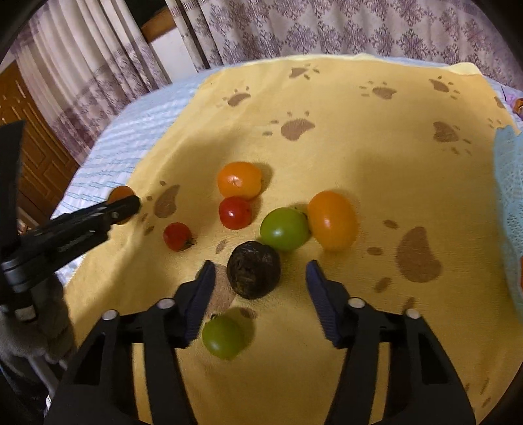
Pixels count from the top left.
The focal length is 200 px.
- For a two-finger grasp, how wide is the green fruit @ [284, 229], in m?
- approximately 0.033 m
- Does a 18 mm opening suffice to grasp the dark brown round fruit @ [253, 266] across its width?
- no
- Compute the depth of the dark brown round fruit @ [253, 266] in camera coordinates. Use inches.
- approximately 4.9 in
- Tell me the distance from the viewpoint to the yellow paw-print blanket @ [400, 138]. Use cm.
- approximately 16.4 cm
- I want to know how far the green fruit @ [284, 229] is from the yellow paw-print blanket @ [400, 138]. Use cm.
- approximately 16.6 cm
